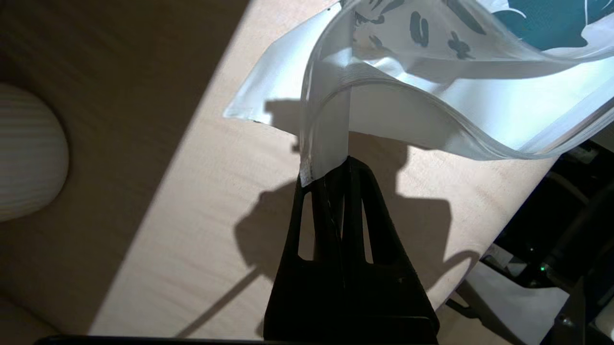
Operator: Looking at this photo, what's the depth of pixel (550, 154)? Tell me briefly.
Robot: 15.7 centimeters or so.
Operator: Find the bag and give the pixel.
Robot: (431, 72)
